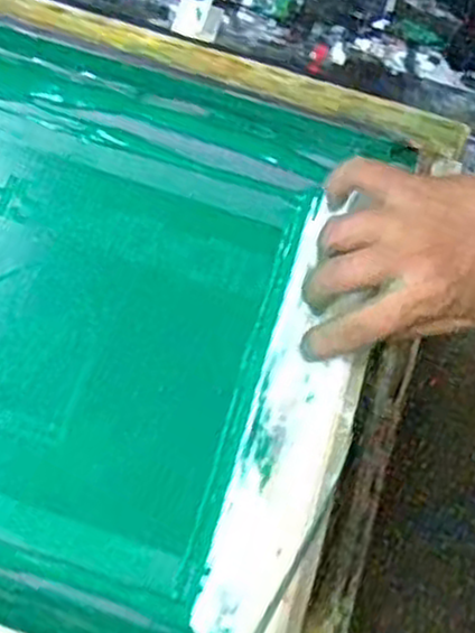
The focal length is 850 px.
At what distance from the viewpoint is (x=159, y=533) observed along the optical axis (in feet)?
1.824

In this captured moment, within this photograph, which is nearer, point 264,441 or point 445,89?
point 264,441

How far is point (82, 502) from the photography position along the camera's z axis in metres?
0.556

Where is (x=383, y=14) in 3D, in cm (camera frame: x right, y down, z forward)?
(11.1, -22.7, 61.8)

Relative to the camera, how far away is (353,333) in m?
0.443

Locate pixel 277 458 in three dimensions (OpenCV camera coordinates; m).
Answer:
(0.022, 0.076, 0.488)

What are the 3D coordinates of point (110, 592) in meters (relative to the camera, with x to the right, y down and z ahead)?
(-0.076, 0.160, 0.541)

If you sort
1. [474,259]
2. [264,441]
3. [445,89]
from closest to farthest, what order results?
[474,259], [264,441], [445,89]

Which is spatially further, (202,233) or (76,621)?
(202,233)

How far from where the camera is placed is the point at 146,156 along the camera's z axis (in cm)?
59.0

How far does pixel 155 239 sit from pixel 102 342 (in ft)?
0.255

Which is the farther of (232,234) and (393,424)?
(232,234)

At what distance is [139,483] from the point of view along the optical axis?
56.5cm

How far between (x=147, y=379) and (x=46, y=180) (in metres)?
0.153

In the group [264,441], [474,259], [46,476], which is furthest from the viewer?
[46,476]

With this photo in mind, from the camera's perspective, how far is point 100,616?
1.762ft

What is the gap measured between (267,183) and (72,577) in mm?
277

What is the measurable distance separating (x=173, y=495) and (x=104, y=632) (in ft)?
0.277

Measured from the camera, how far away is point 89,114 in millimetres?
594

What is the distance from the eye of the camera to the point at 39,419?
567 mm

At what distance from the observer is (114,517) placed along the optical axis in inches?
21.91

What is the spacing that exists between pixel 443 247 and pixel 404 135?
0.155 meters

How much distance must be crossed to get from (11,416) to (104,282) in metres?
0.104
